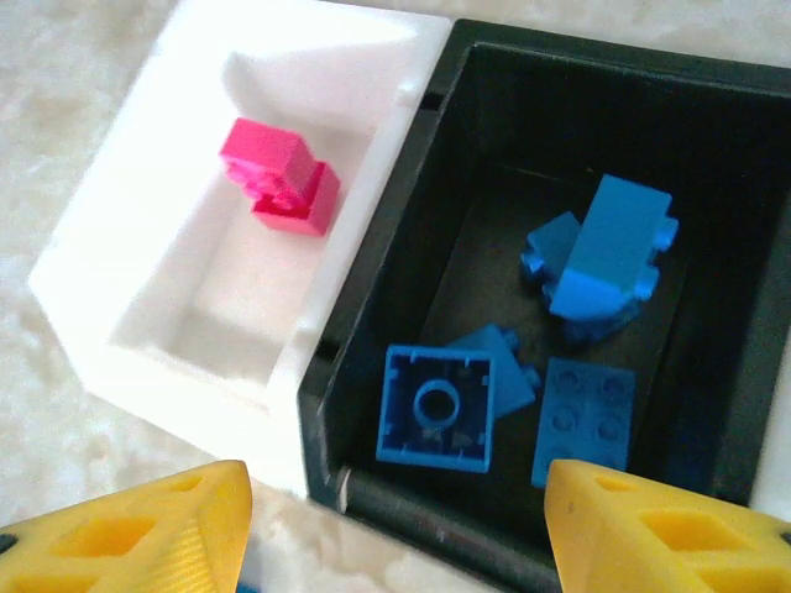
* **sideways and up-down TCP shift to the black tray at column 729, row 150:** Right: 10.8 cm, up: 4.9 cm.
* **the white tray at column 162, row 309 forward offset from the jaw tips along the approach axis:** 14.4 cm.
* **end effector approach distance the black tray at column 729, row 150:** 9.3 cm.
* **required lateral move for the white tray at column 162, row 309:** Left.
